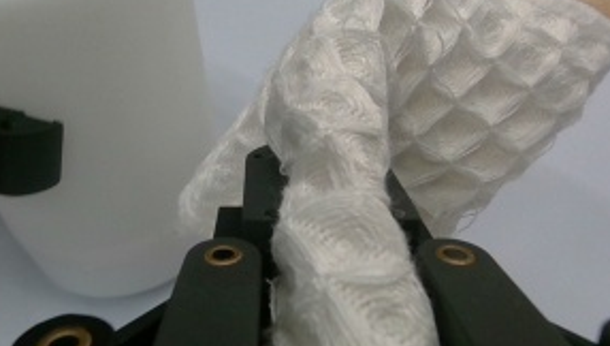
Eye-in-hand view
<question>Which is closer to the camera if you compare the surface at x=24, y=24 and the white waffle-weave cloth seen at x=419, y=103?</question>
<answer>The surface at x=24, y=24.</answer>
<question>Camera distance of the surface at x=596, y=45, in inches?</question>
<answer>5 in.</answer>
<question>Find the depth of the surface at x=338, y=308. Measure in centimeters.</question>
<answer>6 cm.</answer>
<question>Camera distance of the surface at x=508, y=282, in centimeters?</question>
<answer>7 cm.</answer>
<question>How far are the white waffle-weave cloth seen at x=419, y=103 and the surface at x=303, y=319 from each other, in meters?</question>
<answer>0.08 m.</answer>
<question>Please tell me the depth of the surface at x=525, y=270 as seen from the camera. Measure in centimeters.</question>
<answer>19 cm.</answer>
